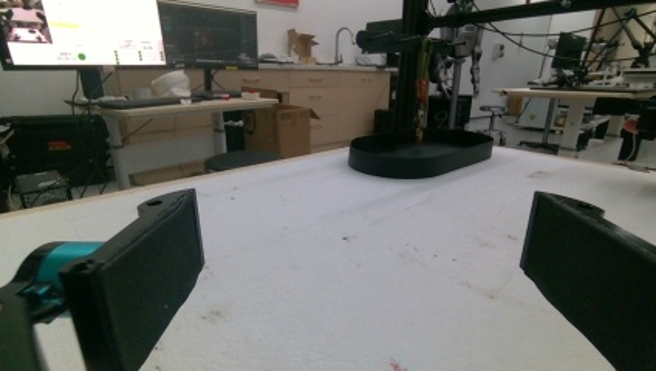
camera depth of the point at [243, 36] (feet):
6.2
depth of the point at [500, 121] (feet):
13.5
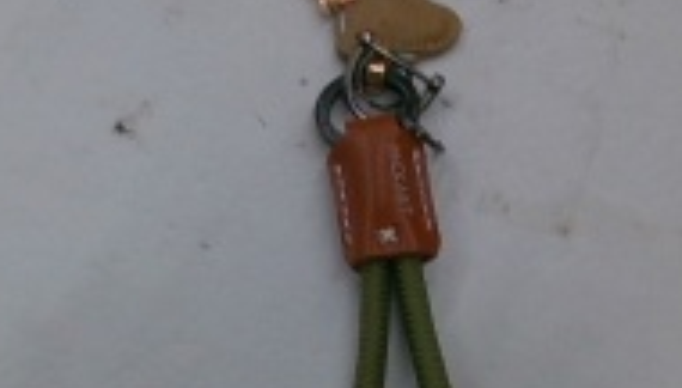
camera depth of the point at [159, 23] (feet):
0.8
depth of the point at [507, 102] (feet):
0.7
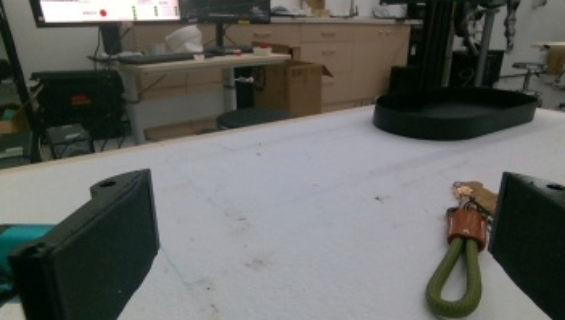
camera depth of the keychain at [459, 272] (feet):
0.7
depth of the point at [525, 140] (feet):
1.5
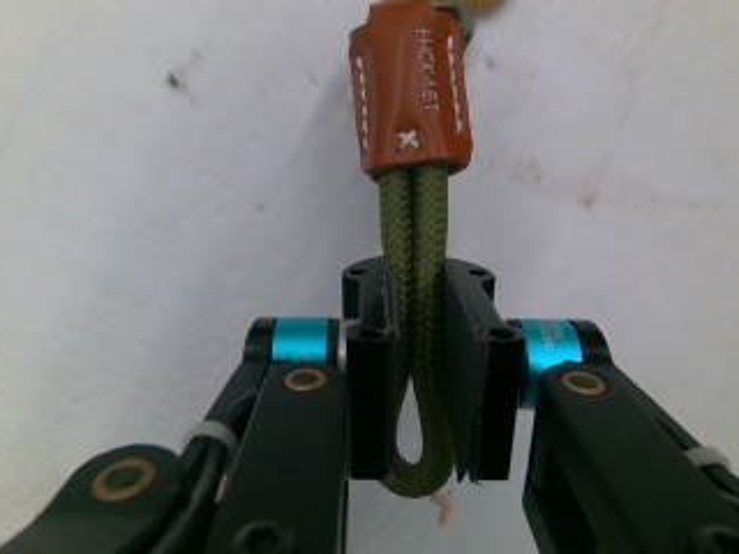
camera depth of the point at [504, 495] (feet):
0.4
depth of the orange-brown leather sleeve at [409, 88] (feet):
0.3
